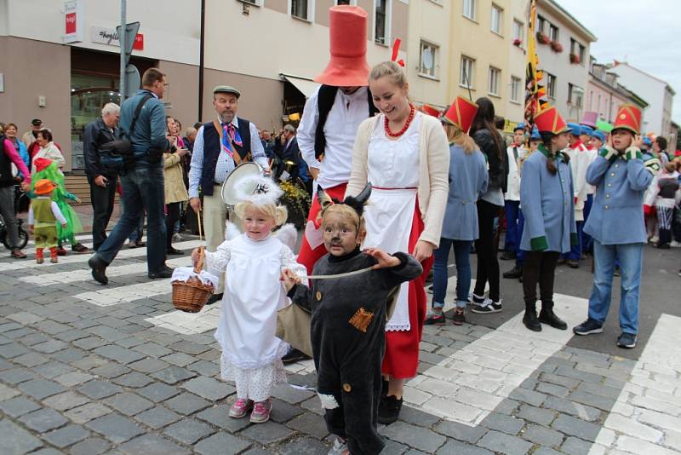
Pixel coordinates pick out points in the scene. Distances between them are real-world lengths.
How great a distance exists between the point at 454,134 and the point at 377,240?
2390 millimetres

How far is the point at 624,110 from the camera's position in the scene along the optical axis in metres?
5.07

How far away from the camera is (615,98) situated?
5166 cm

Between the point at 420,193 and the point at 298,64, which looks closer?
the point at 420,193

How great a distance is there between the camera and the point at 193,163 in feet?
18.7

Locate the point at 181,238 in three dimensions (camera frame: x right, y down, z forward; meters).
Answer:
(-2.77, 0.19, 10.09)

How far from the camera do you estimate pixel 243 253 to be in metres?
3.33

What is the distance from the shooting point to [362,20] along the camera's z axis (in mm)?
3848

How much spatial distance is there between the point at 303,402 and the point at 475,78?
28329mm

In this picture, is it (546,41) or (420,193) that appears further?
(546,41)

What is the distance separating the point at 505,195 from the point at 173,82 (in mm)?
10211

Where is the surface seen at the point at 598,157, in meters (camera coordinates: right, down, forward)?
(2.36, -0.64, 5.29)

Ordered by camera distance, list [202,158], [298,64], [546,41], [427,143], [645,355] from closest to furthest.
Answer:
[427,143]
[645,355]
[202,158]
[298,64]
[546,41]

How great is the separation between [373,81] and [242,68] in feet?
49.7

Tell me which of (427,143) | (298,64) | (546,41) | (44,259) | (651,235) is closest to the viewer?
(427,143)

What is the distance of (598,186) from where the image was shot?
534 cm

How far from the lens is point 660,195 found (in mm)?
11922

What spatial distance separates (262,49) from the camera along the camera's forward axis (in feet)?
59.4

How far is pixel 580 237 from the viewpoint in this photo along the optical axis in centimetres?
911

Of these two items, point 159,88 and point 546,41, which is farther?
point 546,41

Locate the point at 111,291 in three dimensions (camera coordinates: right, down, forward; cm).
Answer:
(-238, 67, 601)

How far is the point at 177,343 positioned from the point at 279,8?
52.7 ft

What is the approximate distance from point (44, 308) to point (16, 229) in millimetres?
3192
